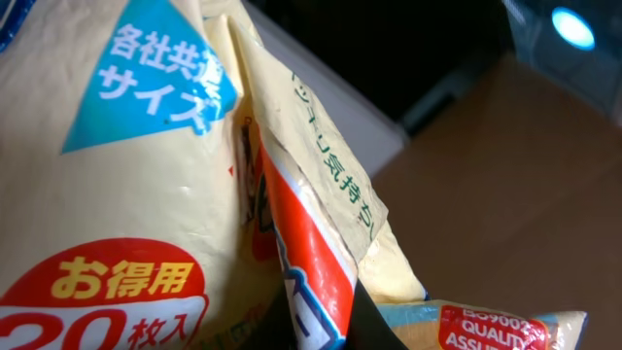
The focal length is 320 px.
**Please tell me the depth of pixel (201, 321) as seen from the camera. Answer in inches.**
Relative to the camera, pixel (201, 321) sits at a depth of 3.1 in.

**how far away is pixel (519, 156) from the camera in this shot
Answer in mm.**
Along the camera's viewing axis, pixel (519, 156) is 850 mm out.

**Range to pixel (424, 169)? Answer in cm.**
Pixel (424, 169) has a depth from the camera of 100.1 cm.

